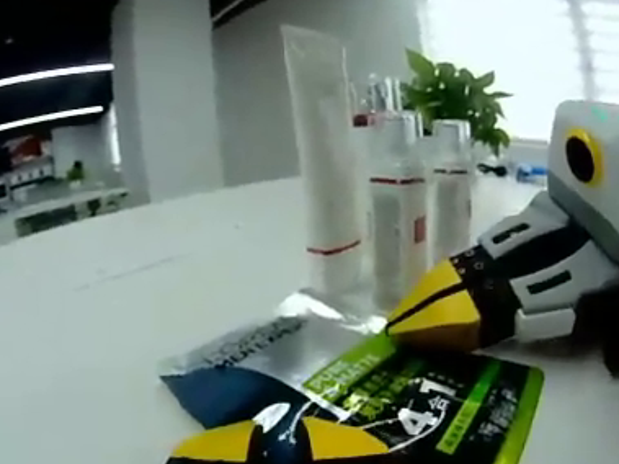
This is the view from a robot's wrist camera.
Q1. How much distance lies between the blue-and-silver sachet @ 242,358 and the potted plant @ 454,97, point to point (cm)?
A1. 91.2 cm

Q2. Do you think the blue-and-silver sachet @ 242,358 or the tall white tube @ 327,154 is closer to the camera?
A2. The blue-and-silver sachet

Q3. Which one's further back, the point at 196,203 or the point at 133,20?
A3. The point at 133,20

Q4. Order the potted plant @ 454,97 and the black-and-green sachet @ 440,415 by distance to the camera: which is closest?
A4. The black-and-green sachet

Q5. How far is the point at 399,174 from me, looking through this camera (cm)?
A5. 19.6 cm

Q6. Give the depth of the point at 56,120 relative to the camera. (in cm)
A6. 404.9 cm

